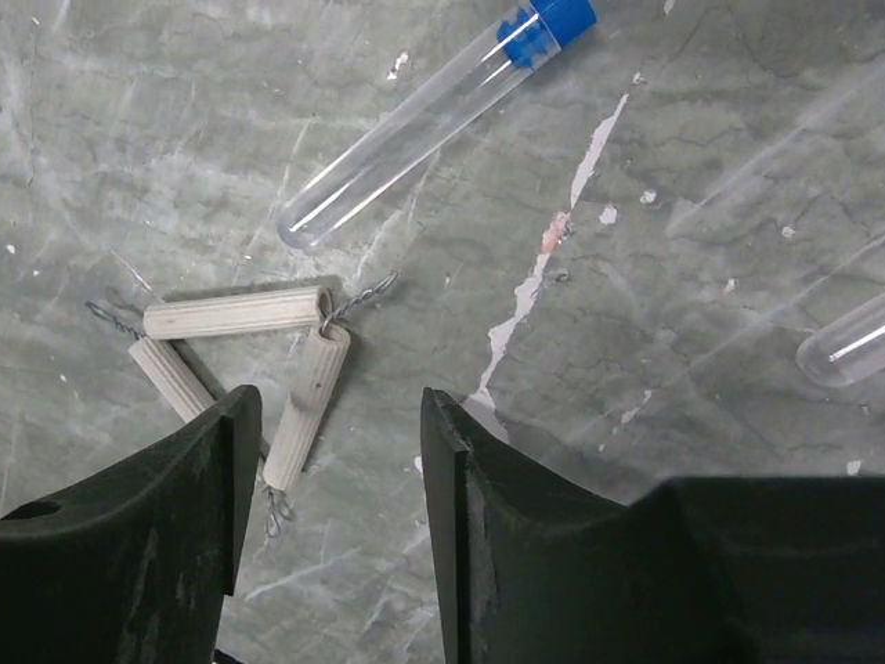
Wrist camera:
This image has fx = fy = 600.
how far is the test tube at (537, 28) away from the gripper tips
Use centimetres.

9.3 centimetres

